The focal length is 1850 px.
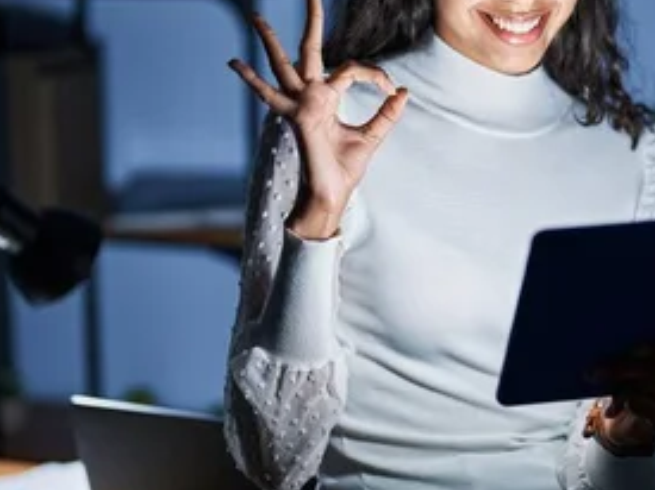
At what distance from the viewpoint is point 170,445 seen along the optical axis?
184 cm

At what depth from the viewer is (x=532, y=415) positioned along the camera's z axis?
5.83ft

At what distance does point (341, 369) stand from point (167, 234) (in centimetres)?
139

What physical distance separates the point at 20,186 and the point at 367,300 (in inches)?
58.4

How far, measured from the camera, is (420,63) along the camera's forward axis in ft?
5.83

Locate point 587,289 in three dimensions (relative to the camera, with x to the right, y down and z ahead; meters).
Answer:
(0.21, 0.04, 1.50)

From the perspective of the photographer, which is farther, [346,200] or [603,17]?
[603,17]

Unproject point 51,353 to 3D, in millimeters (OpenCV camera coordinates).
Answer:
(-523, 205, 3537)

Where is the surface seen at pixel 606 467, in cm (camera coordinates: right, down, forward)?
(26, 21, 175)

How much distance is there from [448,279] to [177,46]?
1688mm

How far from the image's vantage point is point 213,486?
6.07 feet

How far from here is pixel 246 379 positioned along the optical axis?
64.2 inches

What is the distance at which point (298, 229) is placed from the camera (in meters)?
1.58

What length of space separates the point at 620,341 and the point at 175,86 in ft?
6.18

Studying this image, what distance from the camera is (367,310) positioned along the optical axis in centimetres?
174

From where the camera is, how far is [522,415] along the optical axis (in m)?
1.77

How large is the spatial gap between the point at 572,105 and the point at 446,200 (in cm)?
20

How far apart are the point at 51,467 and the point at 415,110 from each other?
73 centimetres

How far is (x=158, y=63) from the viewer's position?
335 cm
